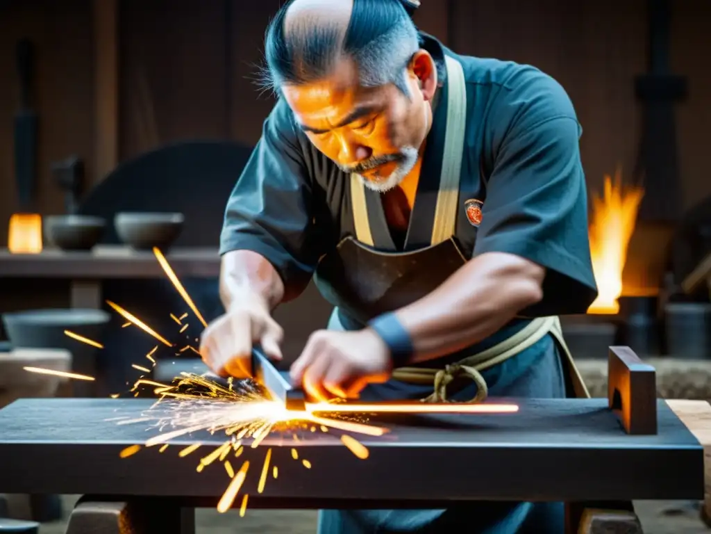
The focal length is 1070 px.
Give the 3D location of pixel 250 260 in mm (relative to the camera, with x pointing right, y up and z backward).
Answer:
(-259, 16, -2643)

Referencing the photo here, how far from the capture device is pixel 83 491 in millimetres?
2049

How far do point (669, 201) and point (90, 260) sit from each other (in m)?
3.10

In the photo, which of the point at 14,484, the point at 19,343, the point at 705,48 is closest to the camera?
the point at 14,484

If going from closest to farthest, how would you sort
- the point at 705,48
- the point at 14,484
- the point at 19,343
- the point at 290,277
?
the point at 14,484, the point at 290,277, the point at 19,343, the point at 705,48

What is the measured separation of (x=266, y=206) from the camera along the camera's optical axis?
2682 millimetres

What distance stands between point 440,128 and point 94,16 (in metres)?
3.95

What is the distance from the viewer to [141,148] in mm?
6156

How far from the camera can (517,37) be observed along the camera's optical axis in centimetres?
596

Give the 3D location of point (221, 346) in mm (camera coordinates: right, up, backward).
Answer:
(-302, -179, -2412)

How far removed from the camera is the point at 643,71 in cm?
590

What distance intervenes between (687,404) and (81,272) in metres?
3.37

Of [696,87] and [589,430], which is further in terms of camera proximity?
[696,87]

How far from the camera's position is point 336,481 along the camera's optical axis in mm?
2020

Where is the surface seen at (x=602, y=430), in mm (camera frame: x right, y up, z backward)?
(497, -328, -2156)

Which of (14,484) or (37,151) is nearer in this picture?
(14,484)

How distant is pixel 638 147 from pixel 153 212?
2.71m

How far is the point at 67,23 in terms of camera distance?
20.0 feet

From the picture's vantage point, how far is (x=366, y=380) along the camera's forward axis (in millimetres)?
2188

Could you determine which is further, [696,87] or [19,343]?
[696,87]

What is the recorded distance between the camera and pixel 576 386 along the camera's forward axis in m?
2.80

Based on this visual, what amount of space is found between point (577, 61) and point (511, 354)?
3634 mm

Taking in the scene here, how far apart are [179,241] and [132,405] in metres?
3.54
